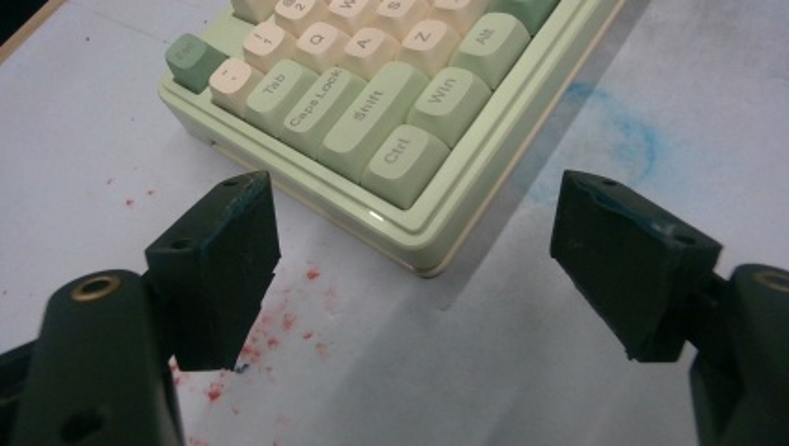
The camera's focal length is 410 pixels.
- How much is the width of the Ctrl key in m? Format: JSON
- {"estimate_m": 0.017}
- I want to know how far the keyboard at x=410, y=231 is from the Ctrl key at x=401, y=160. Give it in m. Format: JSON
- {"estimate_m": 0.020}
